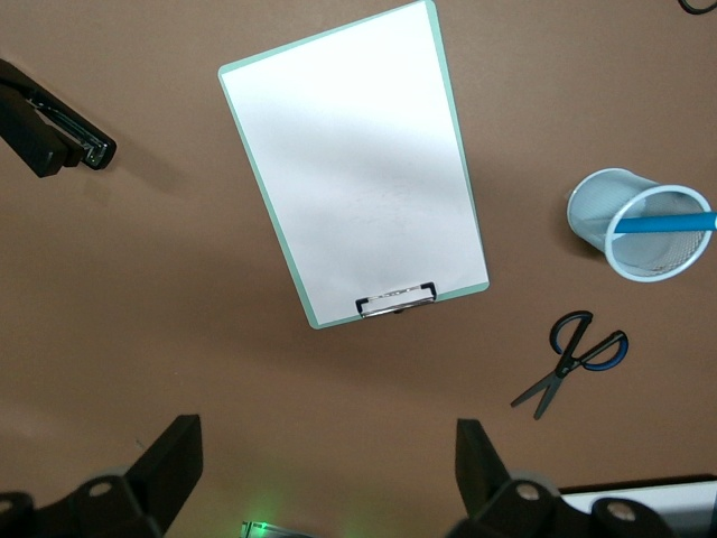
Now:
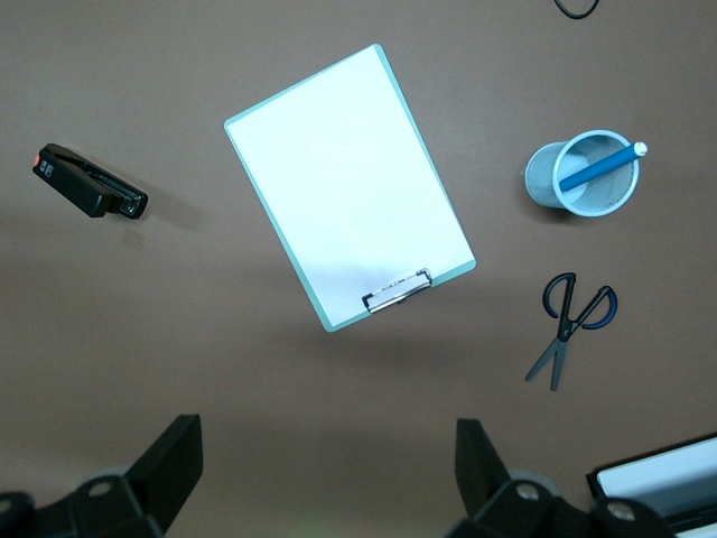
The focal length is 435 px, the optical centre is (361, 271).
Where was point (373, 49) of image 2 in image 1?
[424, 7]
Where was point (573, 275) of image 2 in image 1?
[589, 315]
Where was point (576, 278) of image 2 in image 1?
[592, 318]
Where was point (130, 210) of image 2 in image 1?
[93, 159]
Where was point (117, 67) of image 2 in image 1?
out of view
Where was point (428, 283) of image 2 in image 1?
[432, 297]
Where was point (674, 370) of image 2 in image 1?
[662, 419]
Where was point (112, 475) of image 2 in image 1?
on the gripper
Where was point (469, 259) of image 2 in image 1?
[483, 280]
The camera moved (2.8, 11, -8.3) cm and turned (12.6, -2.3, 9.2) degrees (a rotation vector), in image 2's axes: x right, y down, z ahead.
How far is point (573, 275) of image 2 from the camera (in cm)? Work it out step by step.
Same point in image 1: (589, 315)
Lens distortion: small
Without the rotation = (589, 315) rotated by (-12.6, 2.3, -9.2) degrees = (634, 375)
Shift in y = 375 - 275 = 100 px
Pixels from centre = 375 - 271 = 104 px
Depth = (focal length * move down - pixels from centre * move ahead) / shift = (435 * 11 - 104 * (-8.3)) / 100 = (4785 - (-863.2)) / 100 = 5648.2 / 100 = 56.5 cm
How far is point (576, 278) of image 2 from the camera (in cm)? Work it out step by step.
Same point in image 1: (592, 318)
Lens distortion: small
Without the rotation = (592, 318) rotated by (-12.6, 2.3, -9.2) degrees = (638, 378)
Shift in y = 378 - 278 = 100 px
Pixels from centre = 378 - 271 = 107 px
Depth = (focal length * move down - pixels from centre * move ahead) / shift = (435 * 11 - 107 * (-8.3)) / 100 = (4785 - (-888.1)) / 100 = 5673.1 / 100 = 56.7 cm
